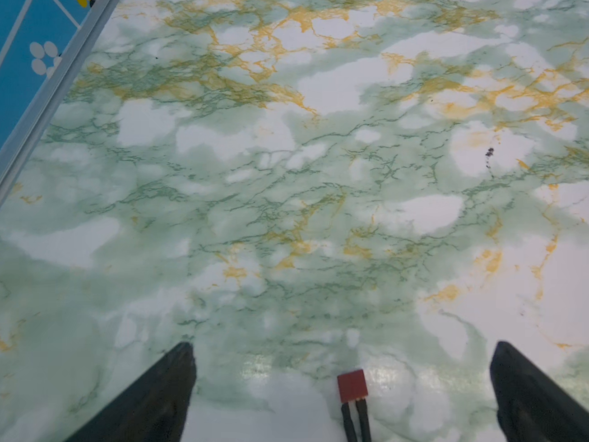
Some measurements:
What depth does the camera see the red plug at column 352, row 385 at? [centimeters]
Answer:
It's 15.8 cm away.
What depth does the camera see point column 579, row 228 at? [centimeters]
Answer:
It's 16.5 cm away.
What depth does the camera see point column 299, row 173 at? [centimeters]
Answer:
It's 20.6 cm away.
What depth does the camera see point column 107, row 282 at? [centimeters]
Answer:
It's 20.1 cm away.
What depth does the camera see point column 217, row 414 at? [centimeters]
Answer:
It's 16.9 cm away.
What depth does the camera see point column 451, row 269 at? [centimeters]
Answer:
It's 17.0 cm away.
